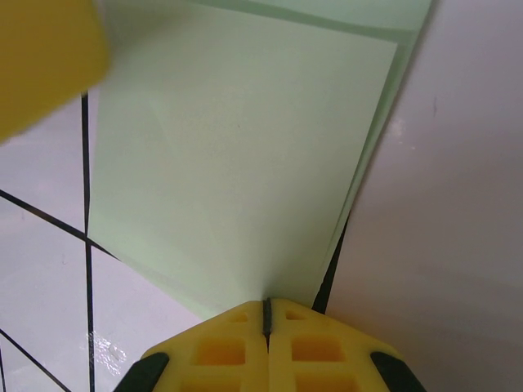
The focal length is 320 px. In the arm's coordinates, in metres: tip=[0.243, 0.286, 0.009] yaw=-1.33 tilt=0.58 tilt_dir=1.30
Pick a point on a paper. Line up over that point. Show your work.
Paper: at (234, 114)
Going straight down, the gripper lands at: (271, 315)
Error right in the picture ~ -0.009 m
Error up in the picture ~ 0.057 m
Picture right, in the arm's axes = (cos(yaw), sin(yaw)) = (cos(-1.33), sin(-1.33)) = (0.238, -0.971)
Picture up, in the arm's axes = (-sin(yaw), cos(yaw)) = (0.971, 0.238)
Move = error right * picture right + error up * picture up = -0.009 * (0.238, -0.971) + 0.057 * (0.971, 0.238) = (0.053, 0.022) m
Target = tip + move = (0.243, 0.286) + (0.053, 0.022) = (0.296, 0.308) m
Distance to move = sqrt(0.053**2 + 0.022**2) = 0.057 m
Lined up before the move (within 0.02 m)? 0.057 >= 0.02, so no
